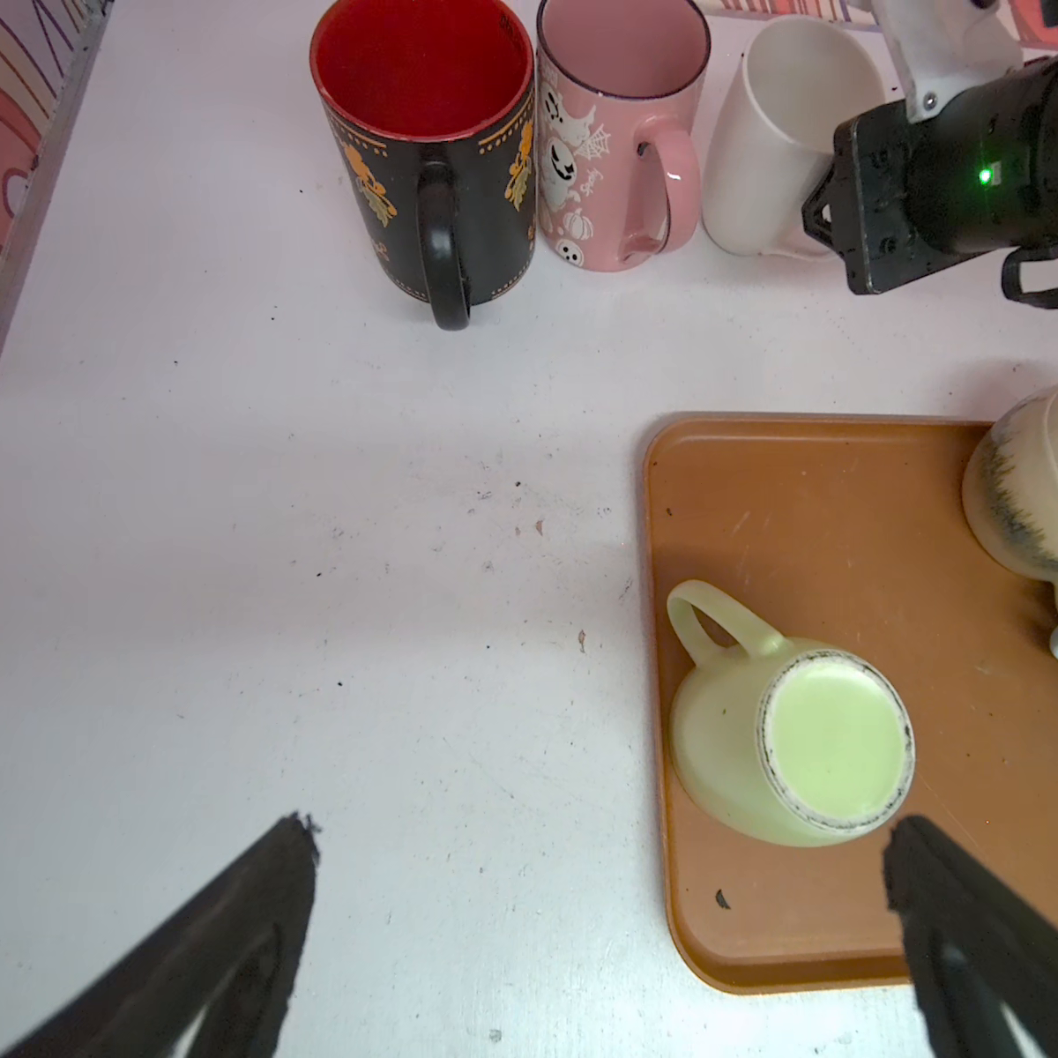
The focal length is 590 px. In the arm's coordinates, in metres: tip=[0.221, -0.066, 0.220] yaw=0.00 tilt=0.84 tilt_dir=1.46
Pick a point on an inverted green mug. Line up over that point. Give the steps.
Inverted green mug: at (786, 732)
Spot straight below the gripper: (544, 793)
Error right in the image: about 0.080 m
Error up in the image: about 0.022 m
Image right, in the arm's axes = (cos(yaw), sin(yaw)) = (cos(0.00), sin(0.00)) = (1.000, 0.000)
Image up, in the arm's axes = (-sin(yaw), cos(yaw)) = (0.000, 1.000)
Move = error right * image right + error up * image up = 0.080 * (1.000, 0.000) + 0.022 * (0.000, 1.000) = (0.080, 0.022) m
Target = tip + move = (0.221, -0.066) + (0.080, 0.022) = (0.301, -0.044) m
Distance to move = sqrt(0.080^2 + 0.022^2) = 0.083 m
Lined up already (within 0.02 m)? 0.083 >= 0.02, so no
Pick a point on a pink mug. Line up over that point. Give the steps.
Pink mug: at (610, 137)
Spot straight below the gripper: (544, 793)
Error right in the image: about 0.019 m
Error up in the image: about 0.282 m
Image right, in the arm's axes = (cos(yaw), sin(yaw)) = (cos(0.00), sin(0.00)) = (1.000, 0.000)
Image up, in the arm's axes = (-sin(yaw), cos(yaw)) = (0.000, 1.000)
Move = error right * image right + error up * image up = 0.019 * (1.000, 0.000) + 0.282 * (0.000, 1.000) = (0.019, 0.282) m
Target = tip + move = (0.221, -0.066) + (0.019, 0.282) = (0.240, 0.216) m
Distance to move = sqrt(0.019^2 + 0.282^2) = 0.283 m
Lined up already (within 0.02 m)? 0.283 >= 0.02, so no
